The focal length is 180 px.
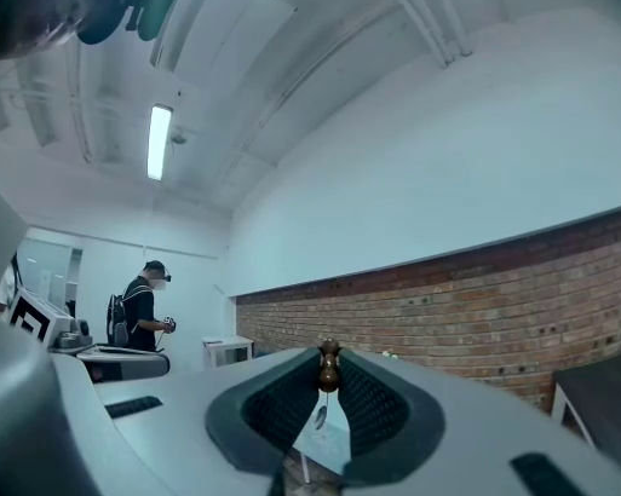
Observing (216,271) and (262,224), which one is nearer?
(262,224)

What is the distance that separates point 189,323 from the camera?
260.6 centimetres

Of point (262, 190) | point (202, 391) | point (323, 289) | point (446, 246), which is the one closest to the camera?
point (202, 391)

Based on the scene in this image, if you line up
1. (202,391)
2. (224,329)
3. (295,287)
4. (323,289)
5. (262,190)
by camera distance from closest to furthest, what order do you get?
(202,391) → (323,289) → (295,287) → (262,190) → (224,329)

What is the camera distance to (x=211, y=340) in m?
2.30

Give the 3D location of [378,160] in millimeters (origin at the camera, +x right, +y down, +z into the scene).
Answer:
(452, -609, 1144)

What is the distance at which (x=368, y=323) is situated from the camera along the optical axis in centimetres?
113.0

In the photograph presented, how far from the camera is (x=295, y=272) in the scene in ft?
5.29

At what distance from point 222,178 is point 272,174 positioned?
35.12 inches

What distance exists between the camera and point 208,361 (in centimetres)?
226.6

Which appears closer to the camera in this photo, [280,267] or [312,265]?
[312,265]

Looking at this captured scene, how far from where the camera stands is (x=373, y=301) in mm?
1142

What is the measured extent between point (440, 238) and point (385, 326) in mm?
627

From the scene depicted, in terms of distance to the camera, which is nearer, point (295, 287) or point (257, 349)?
point (295, 287)

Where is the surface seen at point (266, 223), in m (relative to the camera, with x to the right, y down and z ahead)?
(-0.536, -0.307, 2.234)

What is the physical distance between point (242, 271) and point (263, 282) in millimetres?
715

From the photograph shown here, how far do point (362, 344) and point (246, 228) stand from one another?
2.34 m

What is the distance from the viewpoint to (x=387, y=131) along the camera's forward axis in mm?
1119

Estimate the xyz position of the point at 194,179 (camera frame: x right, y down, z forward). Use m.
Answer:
(-1.856, -1.102, 2.630)

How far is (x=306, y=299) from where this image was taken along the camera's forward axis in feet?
5.42

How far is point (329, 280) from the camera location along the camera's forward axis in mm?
1479

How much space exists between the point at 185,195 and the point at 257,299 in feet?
7.68

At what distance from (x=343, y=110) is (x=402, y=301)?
177.3 centimetres
